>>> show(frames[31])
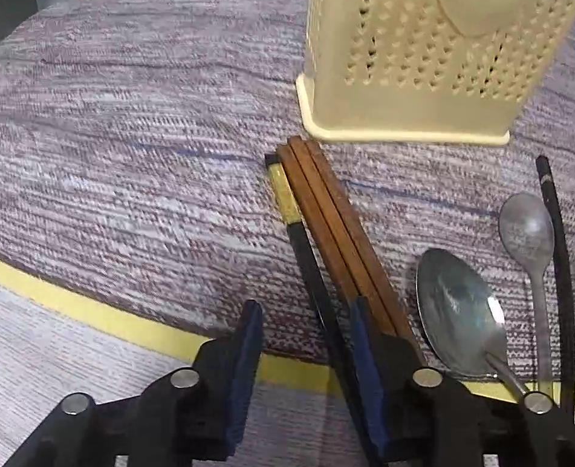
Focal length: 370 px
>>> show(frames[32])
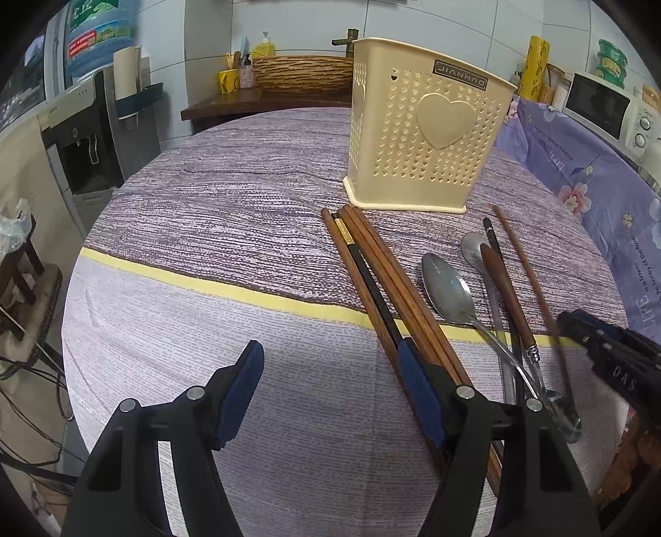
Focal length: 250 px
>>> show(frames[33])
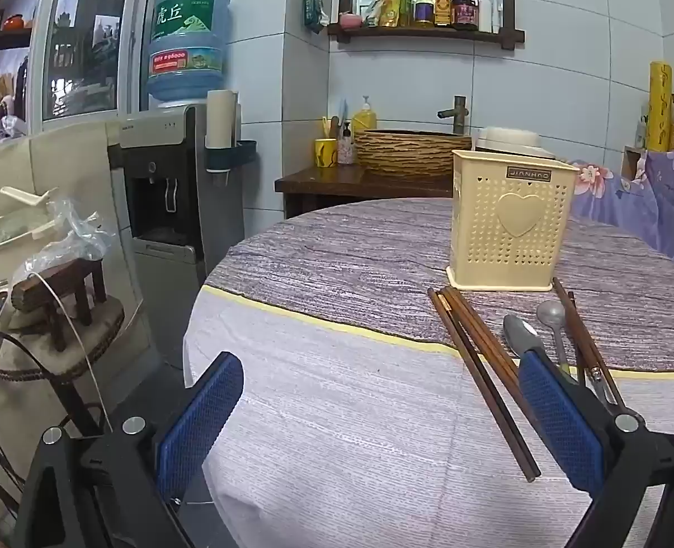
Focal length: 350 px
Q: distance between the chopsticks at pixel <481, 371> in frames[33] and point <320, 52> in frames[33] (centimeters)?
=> 130.9 centimeters
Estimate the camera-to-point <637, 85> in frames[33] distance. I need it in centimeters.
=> 82.5 centimeters
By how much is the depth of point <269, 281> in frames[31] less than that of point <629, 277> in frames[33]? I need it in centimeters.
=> 22.8 centimeters
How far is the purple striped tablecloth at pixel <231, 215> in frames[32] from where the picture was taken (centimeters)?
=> 20.8 centimeters
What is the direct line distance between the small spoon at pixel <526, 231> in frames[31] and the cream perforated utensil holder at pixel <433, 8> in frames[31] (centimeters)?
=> 11.2 centimeters
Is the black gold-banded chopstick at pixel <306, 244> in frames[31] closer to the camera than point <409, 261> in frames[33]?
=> Yes
